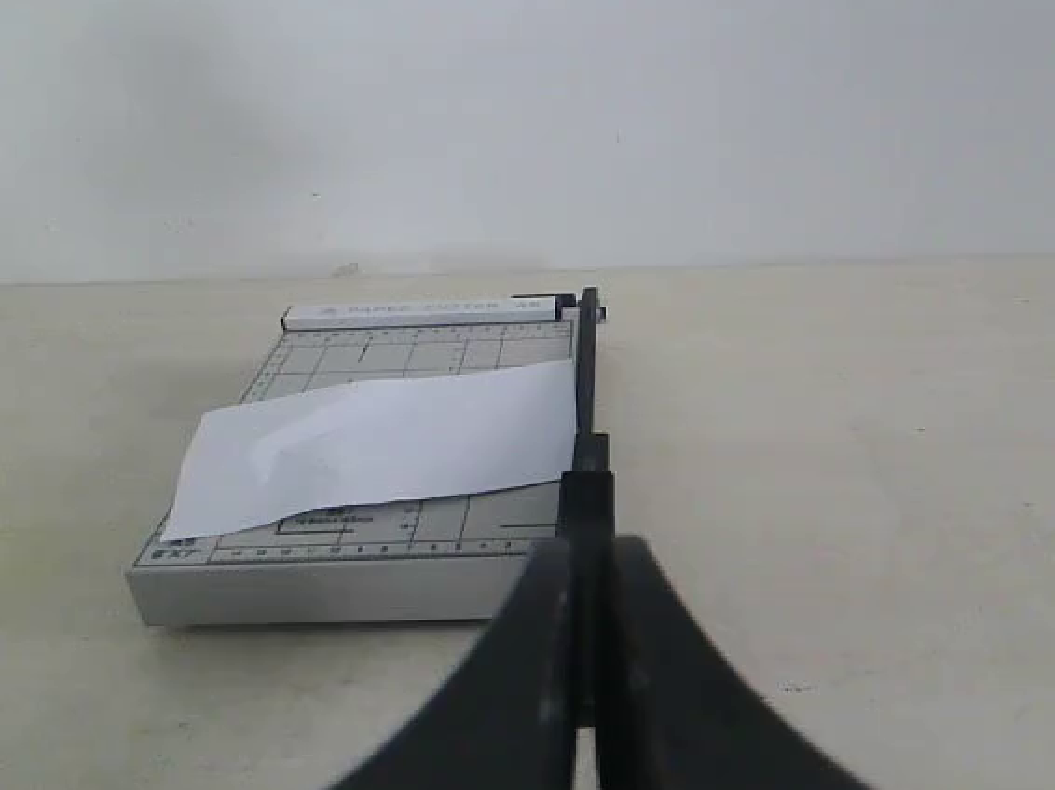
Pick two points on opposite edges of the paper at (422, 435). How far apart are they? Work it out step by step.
True size ≈ 18.3 cm
Edges: (179, 475), (573, 412)
Apparent size = sqrt((573 - 179)^2 + (475 - 412)^2) = 399 px
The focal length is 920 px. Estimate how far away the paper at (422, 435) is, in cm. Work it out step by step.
Depth = focal length * true size / apparent size = 920 * 18.3 / 399 = 42.2 cm
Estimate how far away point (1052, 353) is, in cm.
54.9
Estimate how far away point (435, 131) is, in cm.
64.7
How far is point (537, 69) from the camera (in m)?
0.62
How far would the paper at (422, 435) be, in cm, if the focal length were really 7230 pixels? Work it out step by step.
Depth = focal length * true size / apparent size = 7230 * 18.3 / 399 = 331.6 cm
